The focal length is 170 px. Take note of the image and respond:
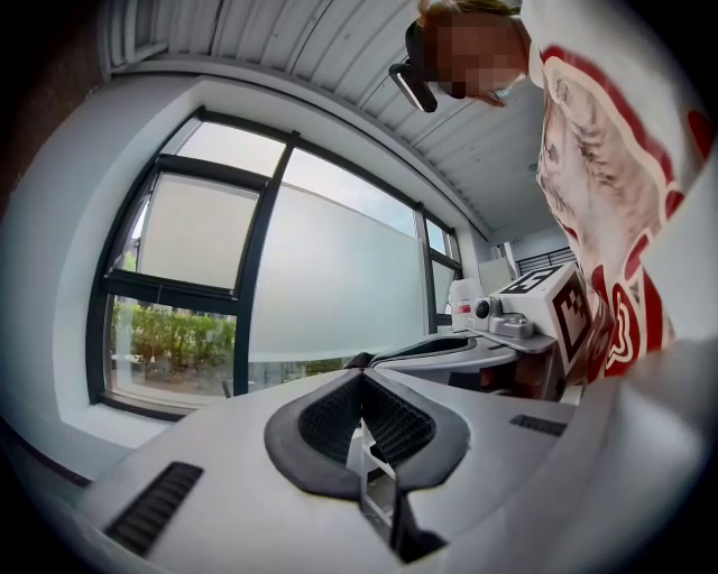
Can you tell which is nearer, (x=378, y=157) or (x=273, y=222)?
(x=273, y=222)

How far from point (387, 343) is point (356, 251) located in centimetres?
84.2

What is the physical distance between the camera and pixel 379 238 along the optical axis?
159.6 cm

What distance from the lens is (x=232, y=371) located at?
0.74 m

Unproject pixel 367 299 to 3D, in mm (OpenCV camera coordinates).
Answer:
(60, 116, 1380)

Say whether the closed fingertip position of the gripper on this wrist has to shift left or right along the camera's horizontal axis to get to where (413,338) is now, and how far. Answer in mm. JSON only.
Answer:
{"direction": "right", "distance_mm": 535}

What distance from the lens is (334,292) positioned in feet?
4.01

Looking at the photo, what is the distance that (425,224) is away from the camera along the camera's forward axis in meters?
2.02

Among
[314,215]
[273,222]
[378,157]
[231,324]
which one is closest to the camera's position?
[231,324]

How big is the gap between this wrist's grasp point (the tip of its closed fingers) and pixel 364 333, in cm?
123.4

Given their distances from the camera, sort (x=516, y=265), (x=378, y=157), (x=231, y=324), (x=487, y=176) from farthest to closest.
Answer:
(x=516, y=265)
(x=487, y=176)
(x=378, y=157)
(x=231, y=324)

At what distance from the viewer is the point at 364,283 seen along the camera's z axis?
1389 millimetres

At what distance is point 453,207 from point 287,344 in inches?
104.29

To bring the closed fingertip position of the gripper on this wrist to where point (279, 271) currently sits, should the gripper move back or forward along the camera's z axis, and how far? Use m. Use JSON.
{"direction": "forward", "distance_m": 0.905}

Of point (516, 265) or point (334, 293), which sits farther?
point (516, 265)

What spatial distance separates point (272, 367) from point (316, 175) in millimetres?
1524

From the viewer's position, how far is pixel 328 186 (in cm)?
134.8

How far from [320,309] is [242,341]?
0.53 m

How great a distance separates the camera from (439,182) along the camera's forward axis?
1.83 meters

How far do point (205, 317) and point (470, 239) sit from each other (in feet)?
10.62

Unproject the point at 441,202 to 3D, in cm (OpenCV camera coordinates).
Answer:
(111.5, -114.9, 204.3)

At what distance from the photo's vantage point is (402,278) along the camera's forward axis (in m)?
1.68

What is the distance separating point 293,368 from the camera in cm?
95.4

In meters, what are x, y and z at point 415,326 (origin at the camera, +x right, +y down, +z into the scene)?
(0.577, 0.426, 1.676)

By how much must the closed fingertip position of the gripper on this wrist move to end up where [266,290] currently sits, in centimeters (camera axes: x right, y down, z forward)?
(-57.6, -2.3, 83.7)

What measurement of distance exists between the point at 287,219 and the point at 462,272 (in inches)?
99.14

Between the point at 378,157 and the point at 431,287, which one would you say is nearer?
the point at 378,157
